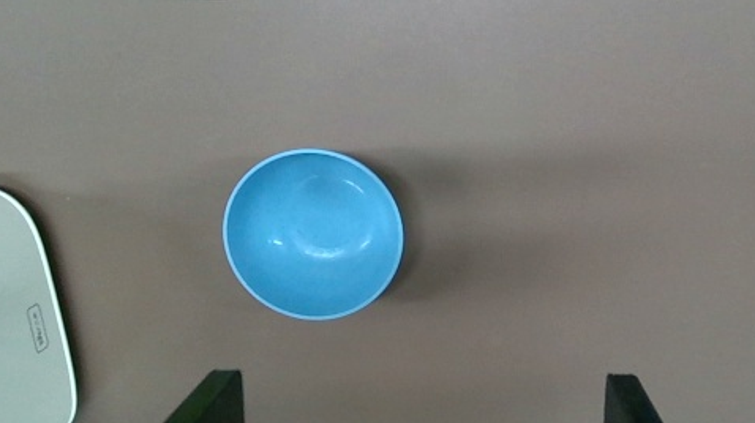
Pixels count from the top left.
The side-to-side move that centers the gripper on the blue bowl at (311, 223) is 11.6 cm left.
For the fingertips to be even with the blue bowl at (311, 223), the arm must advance 33.5 cm.
